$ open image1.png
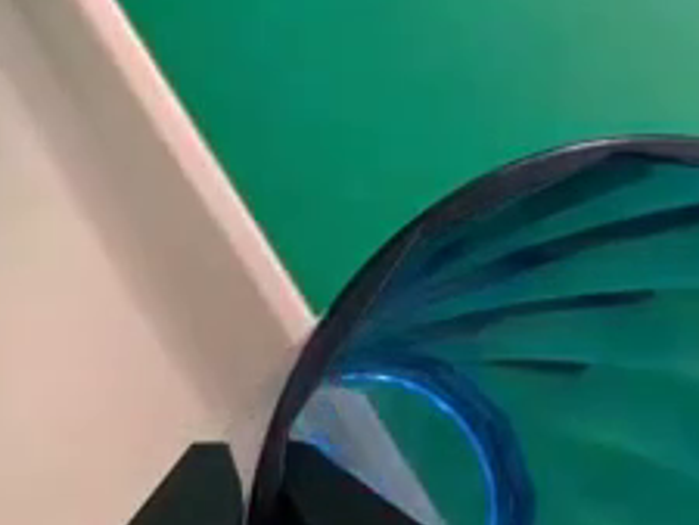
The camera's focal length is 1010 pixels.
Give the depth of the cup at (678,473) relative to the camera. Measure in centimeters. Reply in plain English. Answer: The cup at (678,473) appears at a camera distance of 15cm.
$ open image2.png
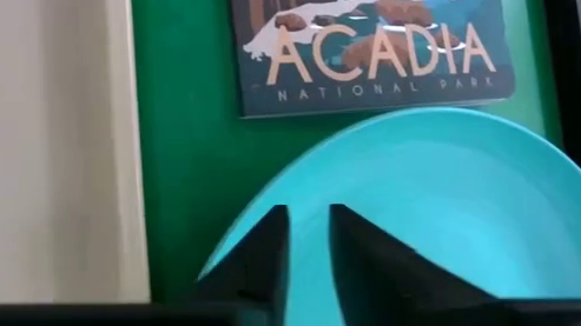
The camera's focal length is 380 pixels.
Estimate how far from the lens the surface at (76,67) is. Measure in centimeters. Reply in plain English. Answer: The distance from the camera to the surface at (76,67) is 15cm.
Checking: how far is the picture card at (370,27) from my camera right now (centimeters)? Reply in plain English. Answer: The picture card at (370,27) is at a depth of 19cm.
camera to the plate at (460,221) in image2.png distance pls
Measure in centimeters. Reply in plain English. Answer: The camera is separated from the plate at (460,221) in image2.png by 20cm.
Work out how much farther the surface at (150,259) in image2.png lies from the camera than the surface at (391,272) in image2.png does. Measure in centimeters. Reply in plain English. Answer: The depth gap between the surface at (391,272) in image2.png and the farther surface at (150,259) in image2.png is 9cm.
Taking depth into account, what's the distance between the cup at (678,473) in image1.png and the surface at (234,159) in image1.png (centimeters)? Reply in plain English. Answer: The distance from the cup at (678,473) in image1.png to the surface at (234,159) in image1.png is 18cm.
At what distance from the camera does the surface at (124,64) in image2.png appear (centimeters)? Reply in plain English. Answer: Along the camera's viewing axis, the surface at (124,64) in image2.png is 14cm out.
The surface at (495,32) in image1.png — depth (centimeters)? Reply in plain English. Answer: In camera coordinates, the surface at (495,32) in image1.png has a depth of 32cm.
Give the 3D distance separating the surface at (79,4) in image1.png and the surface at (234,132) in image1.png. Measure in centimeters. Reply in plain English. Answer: As the crow flies, the surface at (79,4) in image1.png to the surface at (234,132) in image1.png is 6cm.
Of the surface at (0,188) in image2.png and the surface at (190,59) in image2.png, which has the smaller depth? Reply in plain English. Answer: Checking the surface at (0,188) in image2.png against the surface at (190,59) in image2.png, the one with less depth is the surface at (0,188) in image2.png.
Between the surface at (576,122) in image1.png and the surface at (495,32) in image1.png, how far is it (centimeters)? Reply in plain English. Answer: Measured in 3D, the distance from the surface at (495,32) in image1.png to the surface at (576,122) in image1.png is 4cm.
